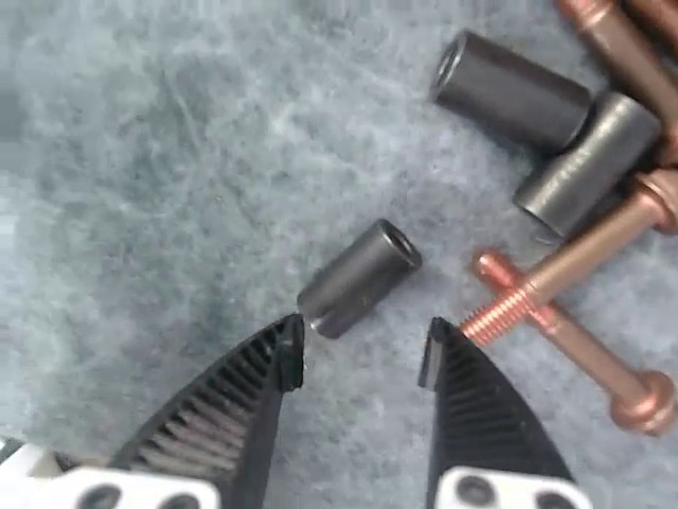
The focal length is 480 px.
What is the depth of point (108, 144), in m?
0.136
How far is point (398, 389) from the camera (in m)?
0.156
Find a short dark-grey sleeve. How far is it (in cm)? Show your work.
Pixel: (361, 278)
Edge pixels: (309, 322), (405, 237)
Size in pixels = sqrt((405 - 309)^2 + (322 - 237)^2) = 128 px
Physical size: about 3.7 cm
Distance = focal length * physical size / size in pixels = 480 * 3.7 / 128 = 13.9 cm
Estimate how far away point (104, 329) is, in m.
0.156
